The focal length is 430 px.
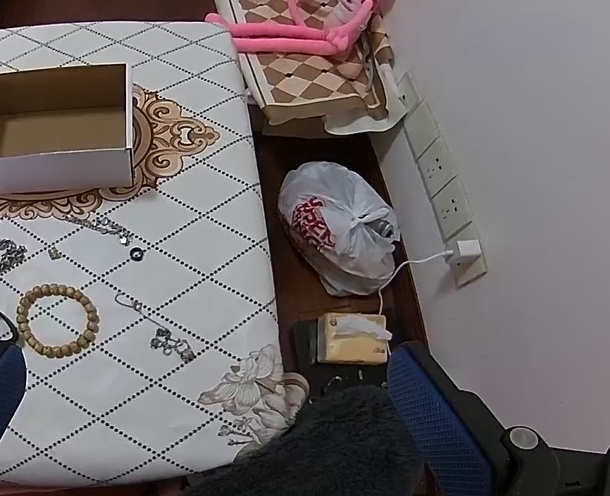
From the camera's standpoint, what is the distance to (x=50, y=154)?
34.2 centimetres

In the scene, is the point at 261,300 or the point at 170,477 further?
the point at 261,300

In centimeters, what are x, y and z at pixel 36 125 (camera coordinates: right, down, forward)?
(-30.6, -14.2, 41.8)

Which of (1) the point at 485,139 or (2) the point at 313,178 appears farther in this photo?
(2) the point at 313,178

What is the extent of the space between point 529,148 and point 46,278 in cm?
67.0

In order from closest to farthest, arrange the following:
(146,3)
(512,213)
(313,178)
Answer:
1. (512,213)
2. (313,178)
3. (146,3)

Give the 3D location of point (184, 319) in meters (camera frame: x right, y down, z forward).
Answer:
(-0.112, 0.069, 0.396)

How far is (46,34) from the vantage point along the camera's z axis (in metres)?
0.48

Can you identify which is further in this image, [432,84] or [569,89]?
[432,84]

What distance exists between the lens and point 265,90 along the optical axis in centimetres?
84.9

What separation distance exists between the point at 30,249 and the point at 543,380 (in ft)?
2.38

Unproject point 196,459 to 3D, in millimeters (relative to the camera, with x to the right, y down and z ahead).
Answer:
(-89, 192, 351)

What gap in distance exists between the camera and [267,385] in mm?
396

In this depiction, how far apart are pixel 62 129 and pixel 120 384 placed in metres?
0.29

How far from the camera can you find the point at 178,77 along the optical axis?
0.51 meters

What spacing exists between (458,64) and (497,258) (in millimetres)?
346

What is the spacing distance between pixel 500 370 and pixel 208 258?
1.818ft

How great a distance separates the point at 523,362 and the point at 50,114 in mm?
776

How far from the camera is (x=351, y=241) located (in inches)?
32.16

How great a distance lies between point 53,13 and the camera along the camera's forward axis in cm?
104.2

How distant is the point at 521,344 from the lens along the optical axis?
2.106 ft

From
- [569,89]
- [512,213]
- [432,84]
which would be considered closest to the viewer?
[569,89]

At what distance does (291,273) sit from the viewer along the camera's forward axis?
926 mm
